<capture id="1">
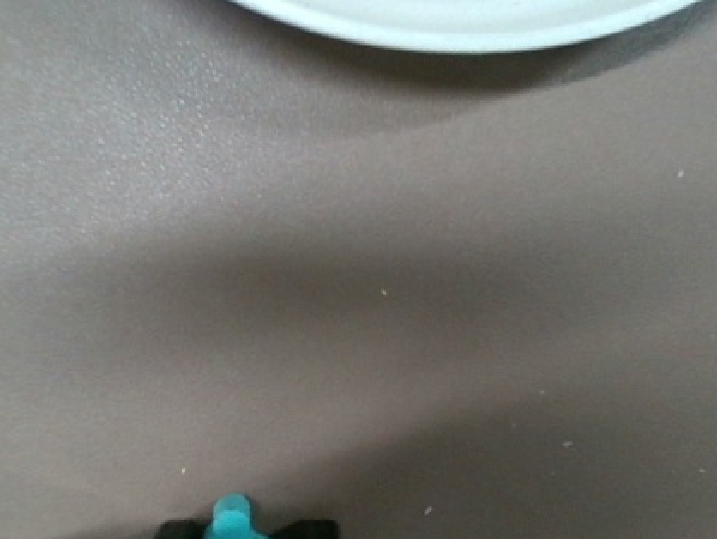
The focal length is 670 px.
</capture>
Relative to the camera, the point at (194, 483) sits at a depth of 5.9 inches.
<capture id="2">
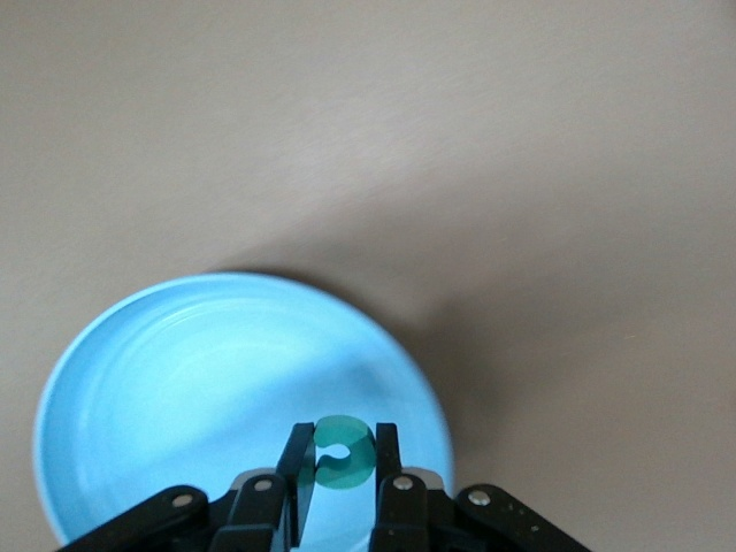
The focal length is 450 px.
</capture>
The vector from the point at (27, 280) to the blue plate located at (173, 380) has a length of 3.5 inches.
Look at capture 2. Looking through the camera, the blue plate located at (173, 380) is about 8.9 inches away.
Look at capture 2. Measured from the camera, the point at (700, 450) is 9.1 inches away.
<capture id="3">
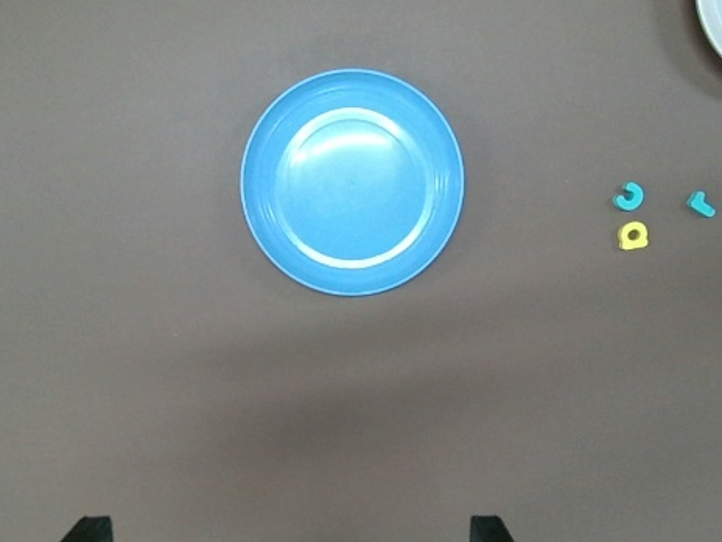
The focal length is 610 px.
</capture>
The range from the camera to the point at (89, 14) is 21.0 inches.
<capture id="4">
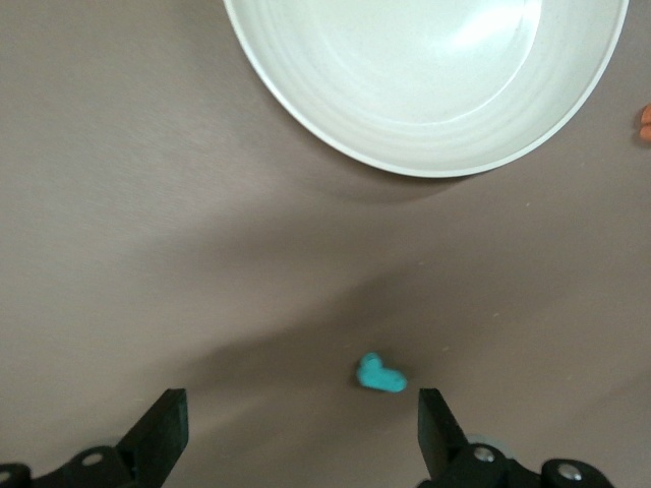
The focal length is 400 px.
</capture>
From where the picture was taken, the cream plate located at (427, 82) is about 8.1 inches away.
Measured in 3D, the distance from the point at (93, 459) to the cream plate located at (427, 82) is 8.2 inches.
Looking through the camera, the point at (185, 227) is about 7.8 inches away.
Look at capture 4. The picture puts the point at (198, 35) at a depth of 7.4 inches.
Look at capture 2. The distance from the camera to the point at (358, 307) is 8.8 inches.
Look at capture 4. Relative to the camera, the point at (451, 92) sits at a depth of 8.2 inches.
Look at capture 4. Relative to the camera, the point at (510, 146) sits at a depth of 8.0 inches.
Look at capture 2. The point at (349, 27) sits 7.9 inches from the camera.
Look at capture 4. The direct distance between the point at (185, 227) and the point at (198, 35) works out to 3.7 inches.
